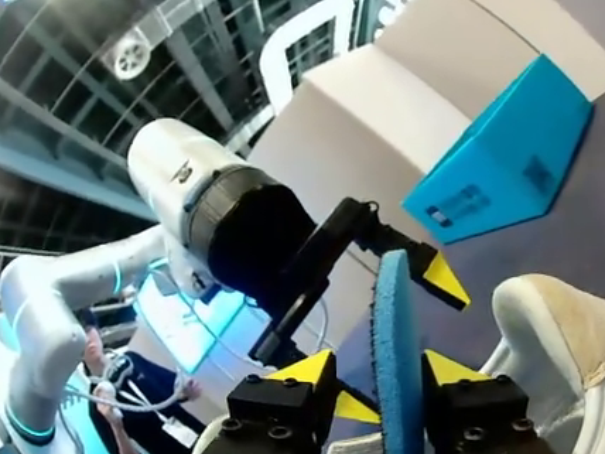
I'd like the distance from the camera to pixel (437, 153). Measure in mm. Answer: 1652 mm
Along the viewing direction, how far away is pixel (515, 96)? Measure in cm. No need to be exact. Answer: 32 cm
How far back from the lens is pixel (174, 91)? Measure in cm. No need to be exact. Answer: 501 cm
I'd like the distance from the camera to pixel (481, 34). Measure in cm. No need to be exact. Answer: 154 cm
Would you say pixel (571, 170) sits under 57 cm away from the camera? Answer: Yep
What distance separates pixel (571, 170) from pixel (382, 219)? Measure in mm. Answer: 1496 mm
